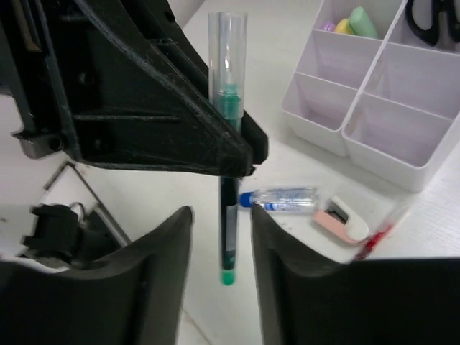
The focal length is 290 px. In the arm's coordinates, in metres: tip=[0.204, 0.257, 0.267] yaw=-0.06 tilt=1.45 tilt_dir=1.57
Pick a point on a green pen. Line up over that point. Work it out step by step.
Green pen: pixel (229, 216)
Going straight down, the gripper lands at: (221, 211)
Offset right in the image ≈ 0.005 m
Offset up in the image ≈ -0.005 m
Image right, in the arm's axes = (cos(yaw), sin(yaw)) = (cos(-0.06), sin(-0.06)) = (0.998, -0.060)
Image up, in the arm's axes = (-sin(yaw), cos(yaw)) = (0.060, 0.998)
Move = offset right · image right + offset up · image up = 0.005 · (0.998, -0.060) + (-0.005) · (0.060, 0.998) = (0.005, -0.005) m
Target = tip + move = (0.204, 0.257) + (0.005, -0.005) = (0.209, 0.252) m
Length of the move = √(0.005² + (-0.005)²) = 0.007 m
Lined up to begin with (within 0.02 m)? 0.007 < 0.02, so yes
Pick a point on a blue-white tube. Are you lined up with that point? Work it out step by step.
Blue-white tube: pixel (284, 198)
Going straight down, the gripper lands at: (221, 211)
Offset right in the image ≈ -0.027 m, ignoring height (the point only appears right of the landing spot because of the viewpoint)
Offset up in the image ≈ 0.108 m
Image right, in the arm's axes = (cos(yaw), sin(yaw)) = (cos(-0.06), sin(-0.06)) = (0.998, -0.060)
Image up, in the arm's axes = (-sin(yaw), cos(yaw)) = (0.060, 0.998)
Move = offset right · image right + offset up · image up = -0.027 · (0.998, -0.060) + 0.108 · (0.060, 0.998) = (-0.020, 0.109) m
Target = tip + move = (0.204, 0.257) + (-0.020, 0.109) = (0.184, 0.366) m
Length of the move = √((-0.020)² + 0.109²) = 0.111 m
Lined up (within 0.02 m)? 0.111 ≥ 0.02, so no
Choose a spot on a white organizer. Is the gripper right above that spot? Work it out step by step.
White organizer: pixel (374, 121)
Going straight down, the gripper lands at: (221, 211)
Offset right in the image ≈ 0.099 m
Offset up in the image ≈ 0.167 m
Image right, in the arm's axes = (cos(yaw), sin(yaw)) = (cos(-0.06), sin(-0.06)) = (0.998, -0.060)
Image up, in the arm's axes = (-sin(yaw), cos(yaw)) = (0.060, 0.998)
Move = offset right · image right + offset up · image up = 0.099 · (0.998, -0.060) + 0.167 · (0.060, 0.998) = (0.109, 0.161) m
Target = tip + move = (0.204, 0.257) + (0.109, 0.161) = (0.313, 0.418) m
Length of the move = √(0.109² + 0.161²) = 0.194 m
Lined up (within 0.02 m)? 0.194 ≥ 0.02, so no
